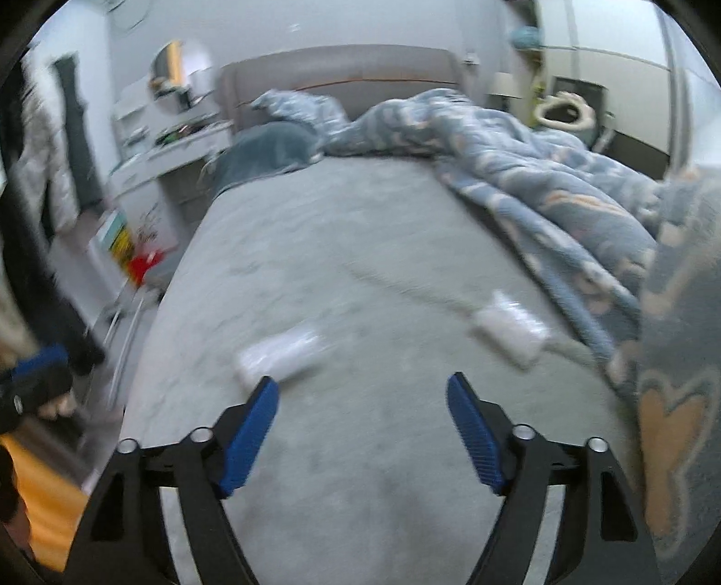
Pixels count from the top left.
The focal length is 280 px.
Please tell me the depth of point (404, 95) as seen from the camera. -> 1.413 meters
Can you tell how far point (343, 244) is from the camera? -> 0.368 meters
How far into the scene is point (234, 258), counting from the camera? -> 0.380 meters
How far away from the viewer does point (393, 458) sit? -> 0.150 meters
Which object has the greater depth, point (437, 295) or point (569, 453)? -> point (437, 295)
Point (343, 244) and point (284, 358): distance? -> 0.211 meters
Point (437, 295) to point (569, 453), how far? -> 0.211 meters
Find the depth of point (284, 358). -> 0.190 meters
